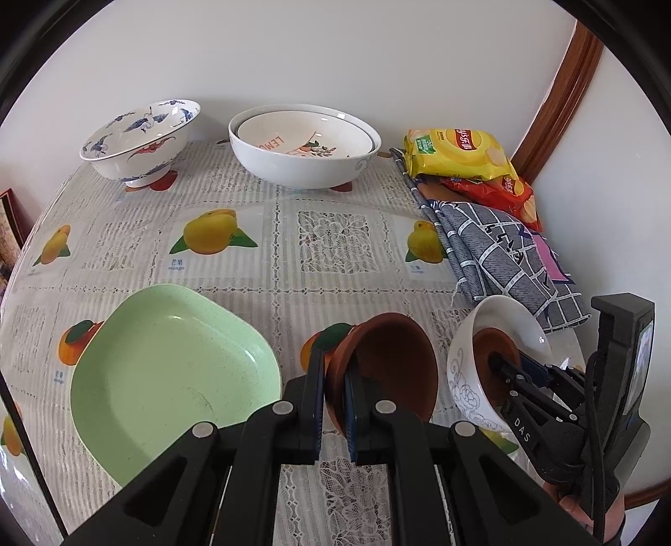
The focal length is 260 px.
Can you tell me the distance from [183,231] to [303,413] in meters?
0.23

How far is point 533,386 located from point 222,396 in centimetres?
22.7

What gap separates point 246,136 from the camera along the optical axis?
0.941 ft

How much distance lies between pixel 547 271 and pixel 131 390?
513 millimetres

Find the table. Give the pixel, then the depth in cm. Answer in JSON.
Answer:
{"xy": [327, 240], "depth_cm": 26.7}

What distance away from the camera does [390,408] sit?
7.6 centimetres

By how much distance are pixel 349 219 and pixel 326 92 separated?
25.4cm

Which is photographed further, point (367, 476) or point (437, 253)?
point (437, 253)

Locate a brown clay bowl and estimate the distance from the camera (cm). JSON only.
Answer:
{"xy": [394, 370], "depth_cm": 13.0}

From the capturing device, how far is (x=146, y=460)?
11.4cm

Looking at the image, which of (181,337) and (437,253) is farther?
(437,253)

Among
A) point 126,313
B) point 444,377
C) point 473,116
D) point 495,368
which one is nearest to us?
point 126,313

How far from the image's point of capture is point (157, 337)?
162 millimetres

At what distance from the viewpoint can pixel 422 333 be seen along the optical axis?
0.424 ft

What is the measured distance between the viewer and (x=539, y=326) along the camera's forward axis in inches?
7.59

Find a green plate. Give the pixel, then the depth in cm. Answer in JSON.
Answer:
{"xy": [168, 378], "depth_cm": 15.2}

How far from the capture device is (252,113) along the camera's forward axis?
0.953ft

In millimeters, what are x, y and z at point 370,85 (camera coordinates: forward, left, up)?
(327, -67, 347)

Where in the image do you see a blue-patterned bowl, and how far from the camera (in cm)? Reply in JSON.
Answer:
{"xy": [139, 139], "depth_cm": 26.6}

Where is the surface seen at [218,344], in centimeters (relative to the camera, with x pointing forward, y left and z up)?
(17.1, 8.1, -3.7)

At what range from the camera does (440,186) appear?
377 mm
